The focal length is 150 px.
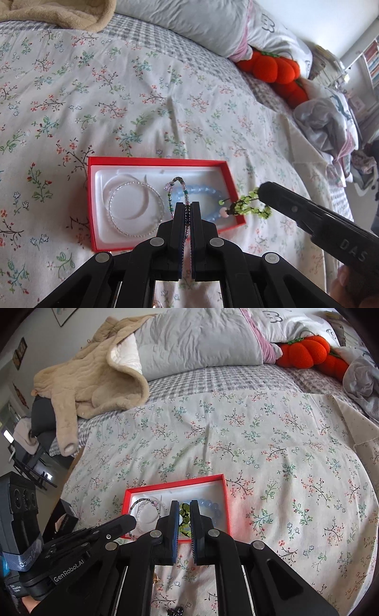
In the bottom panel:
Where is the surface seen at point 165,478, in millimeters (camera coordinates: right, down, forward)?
(-43, 23, 309)

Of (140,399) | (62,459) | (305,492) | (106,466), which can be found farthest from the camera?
(62,459)

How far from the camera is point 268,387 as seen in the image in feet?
1.116

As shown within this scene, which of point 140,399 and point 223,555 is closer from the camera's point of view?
point 223,555

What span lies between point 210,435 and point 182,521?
25.4 centimetres

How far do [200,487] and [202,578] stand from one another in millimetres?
149

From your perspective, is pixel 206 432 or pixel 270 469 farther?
pixel 206 432

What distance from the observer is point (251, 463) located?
0.262 m

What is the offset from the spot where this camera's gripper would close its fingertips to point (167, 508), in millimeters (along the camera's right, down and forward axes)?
(-30, 31, 105)

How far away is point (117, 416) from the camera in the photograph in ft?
1.633

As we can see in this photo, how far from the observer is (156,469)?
0.336 m

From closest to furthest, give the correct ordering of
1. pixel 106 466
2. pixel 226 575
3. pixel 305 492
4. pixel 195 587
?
pixel 226 575
pixel 195 587
pixel 305 492
pixel 106 466

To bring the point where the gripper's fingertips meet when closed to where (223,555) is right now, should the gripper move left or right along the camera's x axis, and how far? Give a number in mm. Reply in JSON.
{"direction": "right", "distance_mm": 17}

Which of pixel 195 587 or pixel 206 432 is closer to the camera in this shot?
pixel 195 587

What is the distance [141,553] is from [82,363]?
1156 millimetres

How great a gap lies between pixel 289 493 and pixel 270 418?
217mm

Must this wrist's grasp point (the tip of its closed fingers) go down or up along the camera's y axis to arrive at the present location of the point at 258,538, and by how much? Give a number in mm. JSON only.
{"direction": "down", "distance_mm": 71}

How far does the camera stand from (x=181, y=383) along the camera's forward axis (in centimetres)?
50.3

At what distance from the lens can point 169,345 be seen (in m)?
0.494

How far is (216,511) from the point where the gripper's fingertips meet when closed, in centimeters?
8.4

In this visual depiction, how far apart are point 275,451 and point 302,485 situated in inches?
3.57

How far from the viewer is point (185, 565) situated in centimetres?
20.5

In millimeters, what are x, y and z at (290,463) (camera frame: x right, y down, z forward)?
(204, -8, 229)

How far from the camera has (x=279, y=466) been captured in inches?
9.39

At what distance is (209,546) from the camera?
7.4 cm

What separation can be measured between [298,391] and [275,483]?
32.3 cm

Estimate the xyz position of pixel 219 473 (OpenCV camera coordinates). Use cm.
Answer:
(6.5, 1.0, 27.3)
